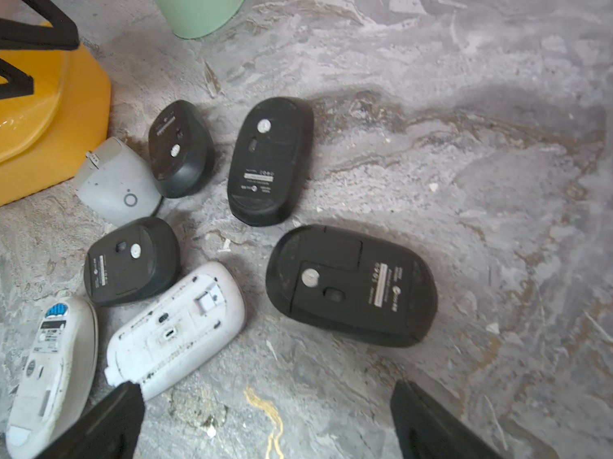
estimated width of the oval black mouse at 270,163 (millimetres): 58
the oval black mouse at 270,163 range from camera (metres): 0.198
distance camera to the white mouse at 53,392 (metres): 0.190
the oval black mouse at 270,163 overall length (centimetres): 9.2
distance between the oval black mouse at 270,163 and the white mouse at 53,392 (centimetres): 21.3
